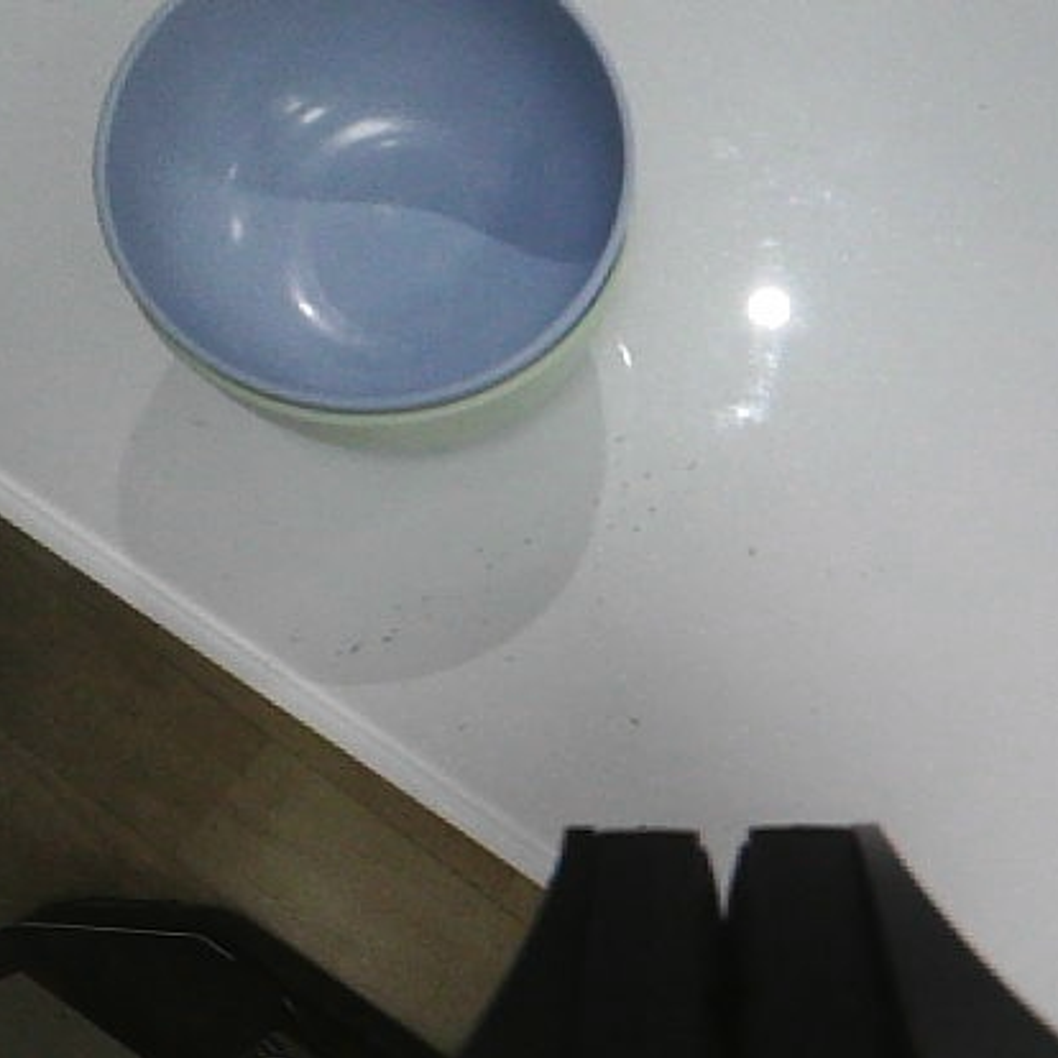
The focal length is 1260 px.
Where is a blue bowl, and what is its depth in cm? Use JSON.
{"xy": [364, 198], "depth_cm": 37.7}
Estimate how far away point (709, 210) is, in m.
0.409
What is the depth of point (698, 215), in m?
0.408
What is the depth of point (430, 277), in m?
0.375
